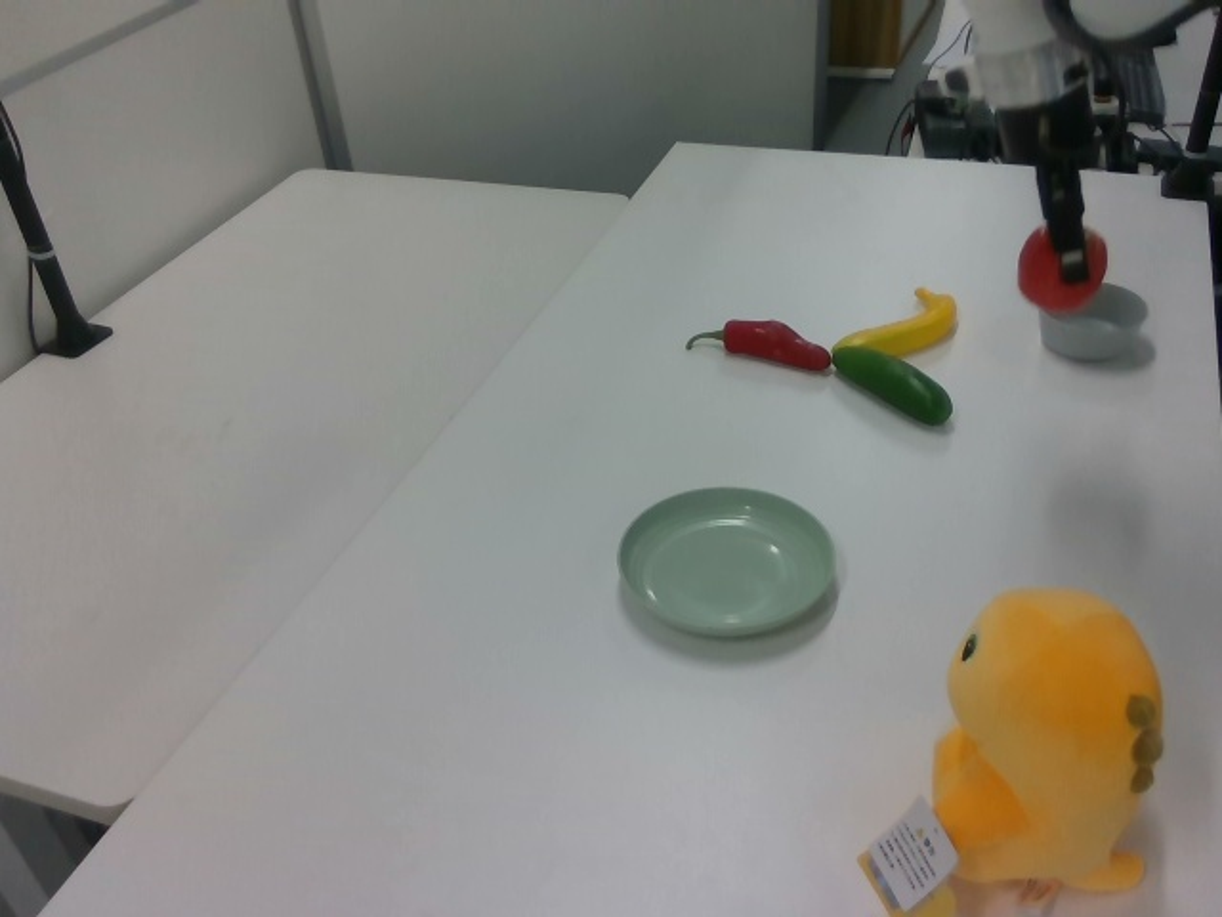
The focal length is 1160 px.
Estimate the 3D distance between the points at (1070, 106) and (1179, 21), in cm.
15.0
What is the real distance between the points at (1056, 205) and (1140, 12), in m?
0.20
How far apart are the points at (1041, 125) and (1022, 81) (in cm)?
4.7
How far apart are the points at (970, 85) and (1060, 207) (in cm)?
13.1
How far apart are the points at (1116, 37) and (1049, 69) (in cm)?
11.5
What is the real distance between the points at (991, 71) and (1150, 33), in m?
0.15
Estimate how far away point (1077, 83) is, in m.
0.95
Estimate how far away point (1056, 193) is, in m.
0.98
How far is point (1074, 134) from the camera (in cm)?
97.3
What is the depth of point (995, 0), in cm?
91.5
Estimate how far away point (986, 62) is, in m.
0.96
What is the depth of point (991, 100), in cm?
97.8
